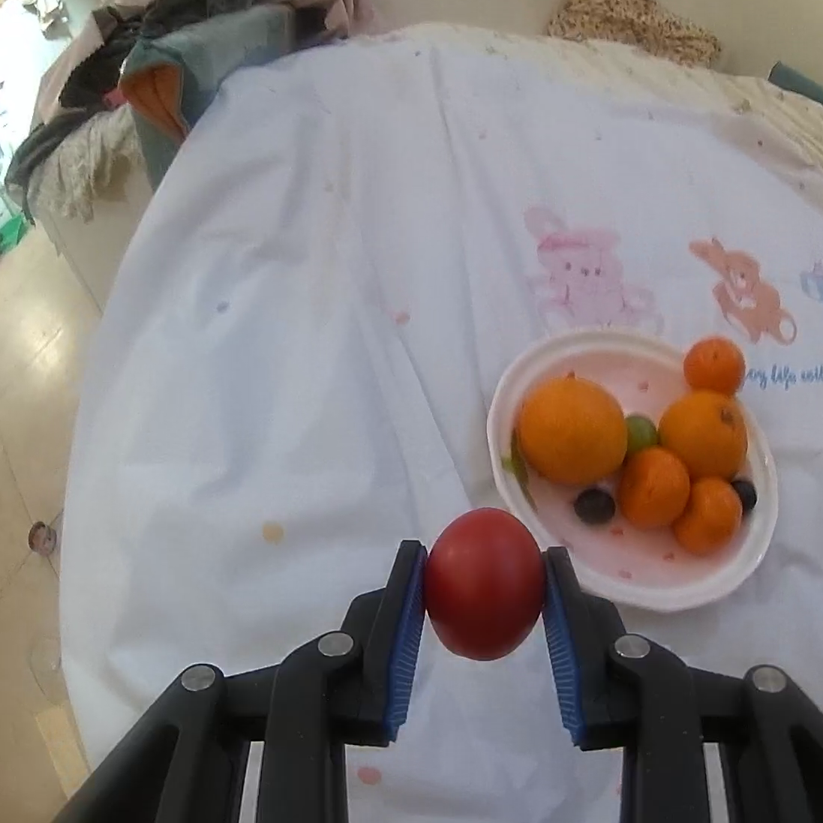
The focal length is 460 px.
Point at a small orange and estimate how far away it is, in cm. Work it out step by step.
Position in the image: (656, 486)
Edge pixels: (641, 528), (666, 450)
Span in pixels = √((666 - 641)² + (528 - 450)²) = 82 px
Real span ≈ 4.6 cm
Depth = focal length × real span / span in pixels = 460 × 4.6 / 82 = 25.8 cm
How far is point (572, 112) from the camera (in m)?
0.550
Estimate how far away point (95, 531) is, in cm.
20.1
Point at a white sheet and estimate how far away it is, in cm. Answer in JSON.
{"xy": [338, 266], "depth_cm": 32.0}
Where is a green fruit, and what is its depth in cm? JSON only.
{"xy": [643, 436], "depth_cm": 27.0}
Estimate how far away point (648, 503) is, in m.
0.242
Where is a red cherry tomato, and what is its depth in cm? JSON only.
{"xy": [485, 571], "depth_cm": 10.5}
